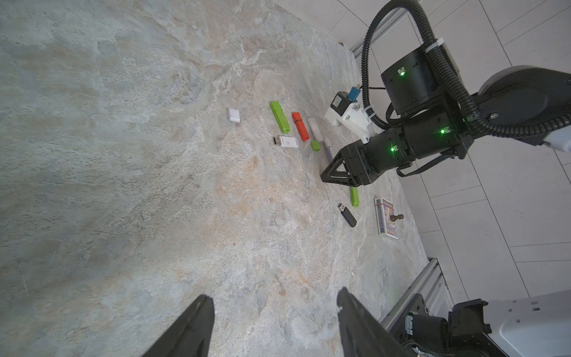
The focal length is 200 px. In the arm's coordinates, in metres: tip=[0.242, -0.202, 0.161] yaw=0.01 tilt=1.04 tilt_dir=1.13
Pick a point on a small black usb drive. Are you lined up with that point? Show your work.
Small black usb drive: at (348, 216)
Going straight down, the gripper lands at: (190, 291)
Error right in the image ≈ 0.282 m
Error up in the image ≈ 0.122 m
Image right, in the arm's axes = (cos(yaw), sin(yaw)) = (cos(0.01), sin(0.01)) = (1.000, 0.010)
Image up, in the arm's axes = (-sin(yaw), cos(yaw)) = (-0.010, 1.000)
Move = error right × image right + error up × image up = 0.282 × (1.000, 0.010) + 0.122 × (-0.010, 1.000) = (0.281, 0.125) m
New position = tip + move = (0.242, -0.202) + (0.281, 0.125) = (0.523, -0.077) m
Distance to move = √(0.281² + 0.125²) = 0.308 m
Lined up (within 0.02 m)? 0.308 ≥ 0.02, so no
